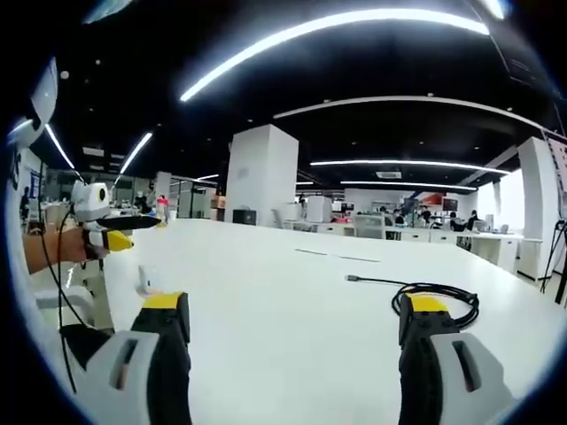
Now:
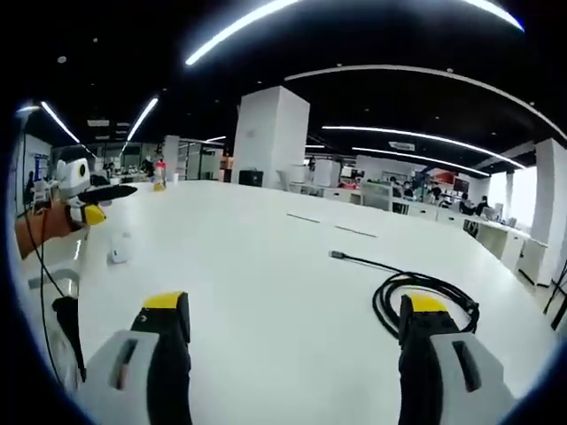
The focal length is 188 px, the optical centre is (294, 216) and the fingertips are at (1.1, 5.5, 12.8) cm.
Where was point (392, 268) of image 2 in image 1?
[400, 283]
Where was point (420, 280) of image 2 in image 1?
[423, 287]
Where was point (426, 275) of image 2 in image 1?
[428, 283]
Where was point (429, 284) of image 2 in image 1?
[431, 289]
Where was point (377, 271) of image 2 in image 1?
[388, 286]
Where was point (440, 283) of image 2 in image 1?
[441, 287]
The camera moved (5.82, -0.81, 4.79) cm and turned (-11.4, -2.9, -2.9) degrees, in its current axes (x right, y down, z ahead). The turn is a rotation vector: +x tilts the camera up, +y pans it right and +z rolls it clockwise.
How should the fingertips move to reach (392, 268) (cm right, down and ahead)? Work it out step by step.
Same point in image 1: (400, 283)
Lens distortion: too large to triangulate
Estimated depth ≈ 27.4 cm
Right of the camera ≈ 16.5 cm
Down from the camera ≈ 8.8 cm
From the fingertips = (right, down, depth) − fingertips = (16.5, 8.8, 27.4) − (1.1, 5.5, 12.8) = (15.4, 3.3, 14.6) cm
Between the fingers? no
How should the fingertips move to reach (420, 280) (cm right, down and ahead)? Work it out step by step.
Same point in image 1: (423, 287)
Lens distortion: too large to triangulate
Estimated depth ≈ 22.8 cm
Right of the camera ≈ 19.4 cm
Down from the camera ≈ 9.9 cm
From the fingertips = (right, down, depth) − fingertips = (19.4, 9.9, 22.8) − (1.1, 5.5, 12.8) = (18.3, 4.4, 10.0) cm
Between the fingers? no
